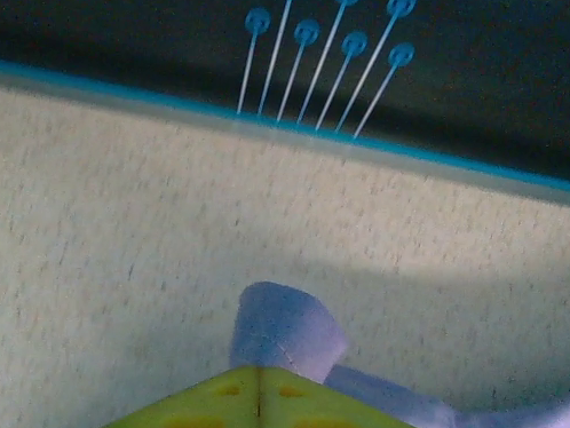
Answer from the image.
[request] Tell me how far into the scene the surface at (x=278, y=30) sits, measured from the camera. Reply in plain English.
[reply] That's 13.0 in.
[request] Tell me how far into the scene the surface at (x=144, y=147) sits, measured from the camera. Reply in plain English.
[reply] That's 14.1 in.
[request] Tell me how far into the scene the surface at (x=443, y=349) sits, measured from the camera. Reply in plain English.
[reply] That's 13.2 in.
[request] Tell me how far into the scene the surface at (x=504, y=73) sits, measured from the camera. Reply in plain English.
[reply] That's 13.9 in.
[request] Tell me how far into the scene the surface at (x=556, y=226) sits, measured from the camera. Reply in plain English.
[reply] That's 16.4 in.
